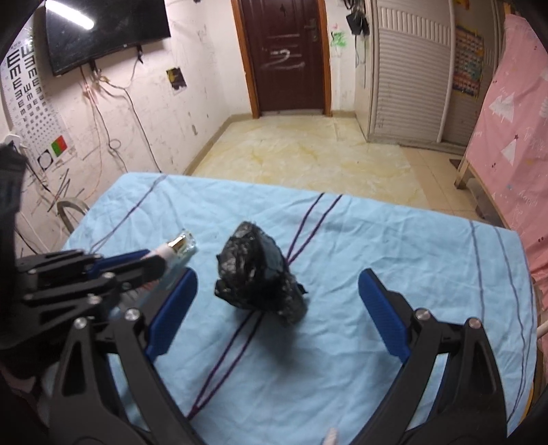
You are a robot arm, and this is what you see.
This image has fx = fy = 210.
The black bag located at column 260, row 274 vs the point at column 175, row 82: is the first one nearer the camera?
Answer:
Yes
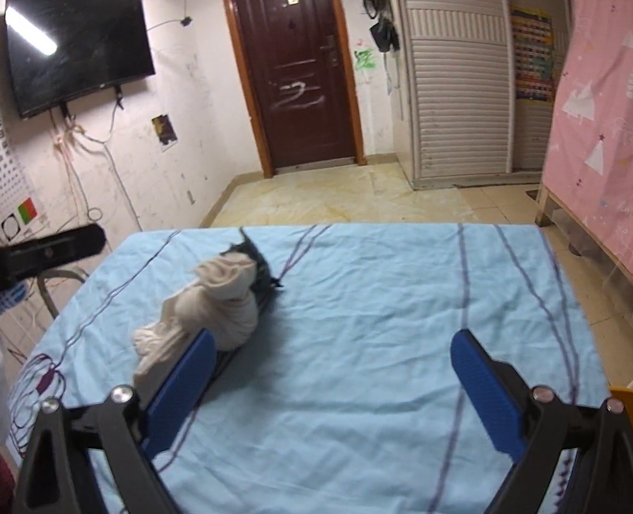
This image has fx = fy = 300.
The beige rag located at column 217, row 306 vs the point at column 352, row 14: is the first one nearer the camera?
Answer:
Yes
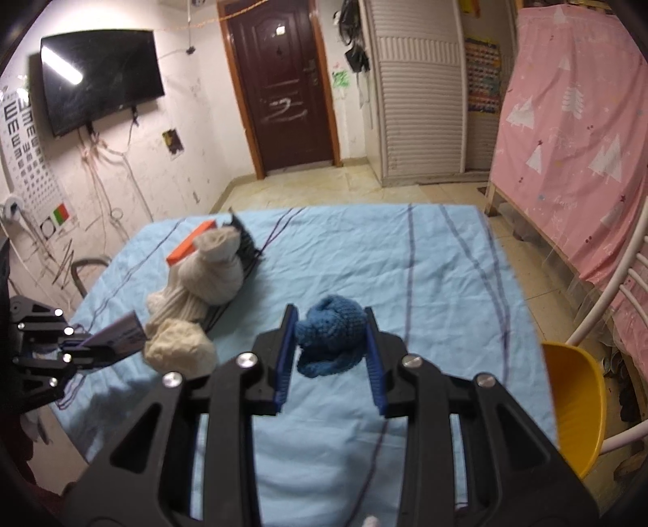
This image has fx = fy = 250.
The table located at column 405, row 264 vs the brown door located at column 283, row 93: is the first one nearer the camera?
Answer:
Yes
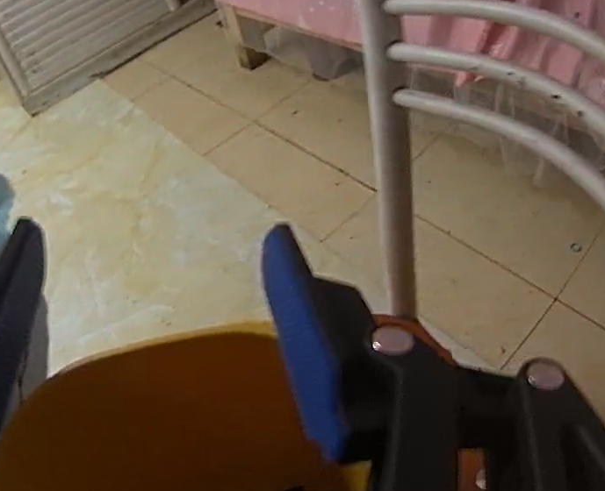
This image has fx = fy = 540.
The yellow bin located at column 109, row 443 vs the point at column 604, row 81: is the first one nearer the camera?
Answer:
Yes
